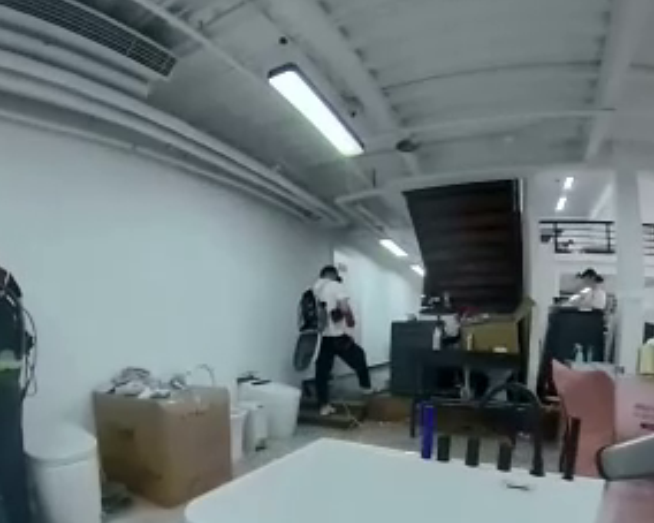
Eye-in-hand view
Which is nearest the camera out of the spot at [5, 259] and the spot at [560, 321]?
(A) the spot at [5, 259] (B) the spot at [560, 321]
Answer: A
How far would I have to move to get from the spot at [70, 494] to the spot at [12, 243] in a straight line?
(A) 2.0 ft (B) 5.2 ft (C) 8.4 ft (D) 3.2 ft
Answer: B
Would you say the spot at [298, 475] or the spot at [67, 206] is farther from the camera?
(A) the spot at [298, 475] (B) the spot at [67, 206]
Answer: B
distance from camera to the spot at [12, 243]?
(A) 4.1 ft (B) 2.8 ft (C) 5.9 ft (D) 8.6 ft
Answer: C
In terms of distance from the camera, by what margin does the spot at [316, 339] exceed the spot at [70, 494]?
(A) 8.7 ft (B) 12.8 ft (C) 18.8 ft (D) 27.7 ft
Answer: A
